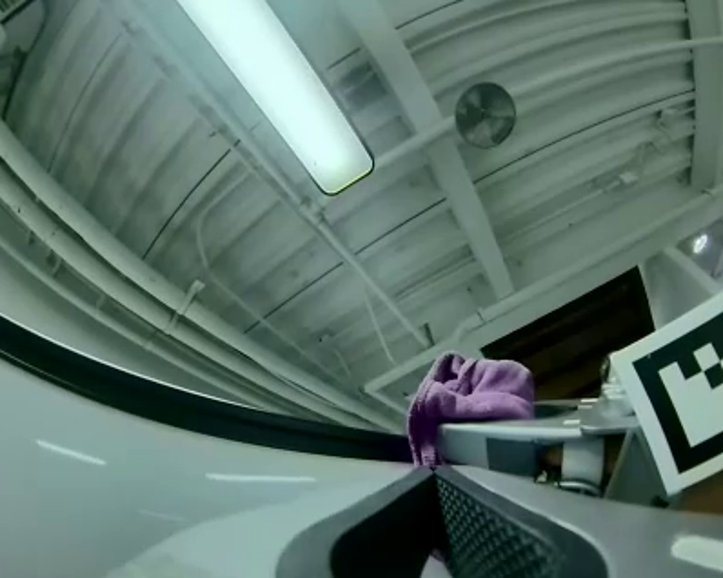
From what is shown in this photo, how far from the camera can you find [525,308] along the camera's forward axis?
1372 mm

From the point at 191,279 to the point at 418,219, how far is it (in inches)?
49.38

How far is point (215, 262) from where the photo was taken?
4.730 feet

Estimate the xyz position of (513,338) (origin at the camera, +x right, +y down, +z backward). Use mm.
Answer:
(1017, 325, -1653)

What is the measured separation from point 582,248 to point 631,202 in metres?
0.452

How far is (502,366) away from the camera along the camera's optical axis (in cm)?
17.0

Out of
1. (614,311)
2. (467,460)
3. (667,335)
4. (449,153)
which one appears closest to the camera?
(667,335)

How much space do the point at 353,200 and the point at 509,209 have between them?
791 mm

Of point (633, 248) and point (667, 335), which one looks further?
point (633, 248)

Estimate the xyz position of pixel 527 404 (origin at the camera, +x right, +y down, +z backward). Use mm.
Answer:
(106, 75, -148)

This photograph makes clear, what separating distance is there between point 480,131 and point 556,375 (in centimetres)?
178.0

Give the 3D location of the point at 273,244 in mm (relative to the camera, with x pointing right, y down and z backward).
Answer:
(-439, -223, -1398)

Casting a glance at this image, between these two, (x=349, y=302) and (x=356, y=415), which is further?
(x=356, y=415)

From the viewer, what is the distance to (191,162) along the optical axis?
3.713 feet

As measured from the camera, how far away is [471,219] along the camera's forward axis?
1122 millimetres

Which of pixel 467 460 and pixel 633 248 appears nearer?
pixel 467 460

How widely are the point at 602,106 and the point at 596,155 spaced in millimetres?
259

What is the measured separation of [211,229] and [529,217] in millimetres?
1615

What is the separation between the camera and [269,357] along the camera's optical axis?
137.7 cm

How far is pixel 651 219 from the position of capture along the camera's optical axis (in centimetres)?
120.9

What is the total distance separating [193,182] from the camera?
3.876 feet

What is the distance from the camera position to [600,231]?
1.305 m

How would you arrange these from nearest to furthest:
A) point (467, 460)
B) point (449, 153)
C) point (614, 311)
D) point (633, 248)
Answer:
point (467, 460) < point (449, 153) < point (633, 248) < point (614, 311)
